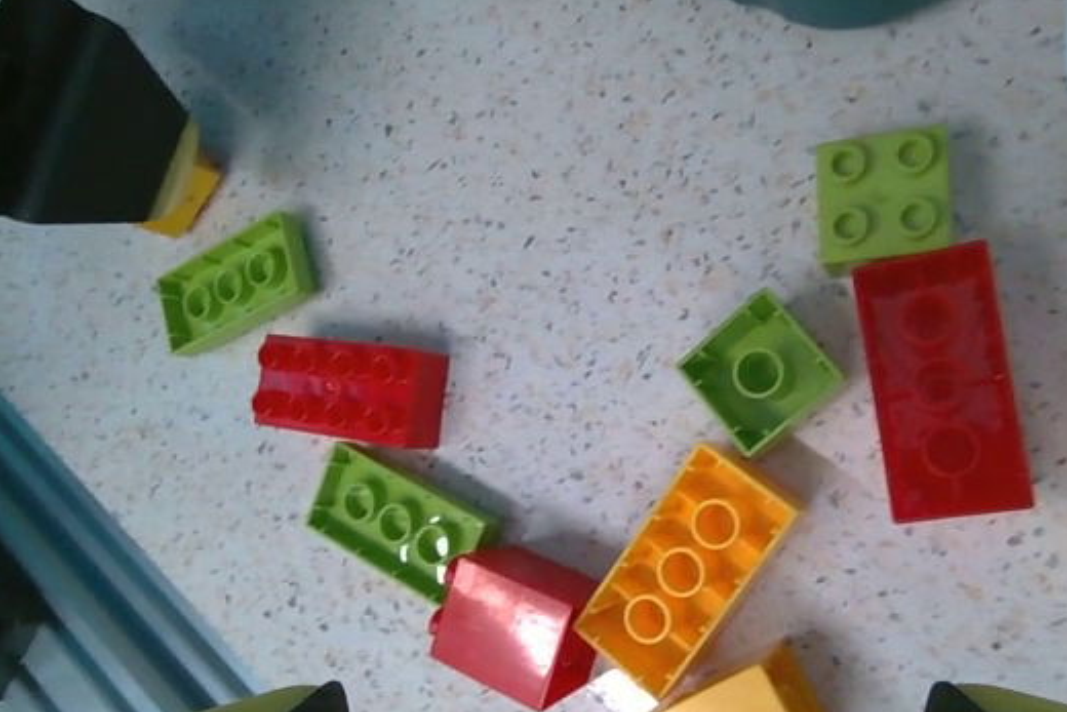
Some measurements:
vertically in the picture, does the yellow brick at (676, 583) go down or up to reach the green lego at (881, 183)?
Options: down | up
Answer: up
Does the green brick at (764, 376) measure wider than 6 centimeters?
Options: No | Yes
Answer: No
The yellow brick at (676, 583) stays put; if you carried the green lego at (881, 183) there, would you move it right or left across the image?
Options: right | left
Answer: left
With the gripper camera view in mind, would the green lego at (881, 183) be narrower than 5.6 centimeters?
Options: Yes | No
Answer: Yes
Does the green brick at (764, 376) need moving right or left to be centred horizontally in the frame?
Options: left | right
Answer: left
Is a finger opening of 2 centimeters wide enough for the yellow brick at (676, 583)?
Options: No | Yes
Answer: No
